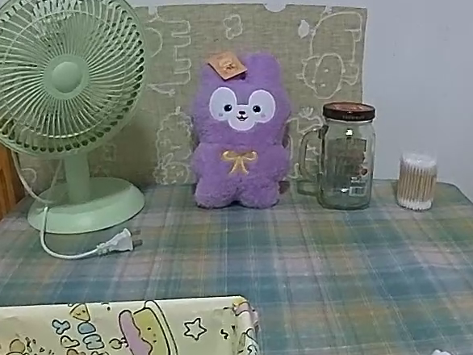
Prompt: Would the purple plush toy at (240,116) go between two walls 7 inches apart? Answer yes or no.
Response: yes

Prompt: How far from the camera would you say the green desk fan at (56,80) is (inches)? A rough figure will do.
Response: 19 inches

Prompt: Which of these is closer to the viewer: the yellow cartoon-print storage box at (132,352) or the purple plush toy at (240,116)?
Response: the yellow cartoon-print storage box

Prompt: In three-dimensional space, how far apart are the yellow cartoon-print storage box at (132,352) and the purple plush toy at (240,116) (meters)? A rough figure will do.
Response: 0.43 meters

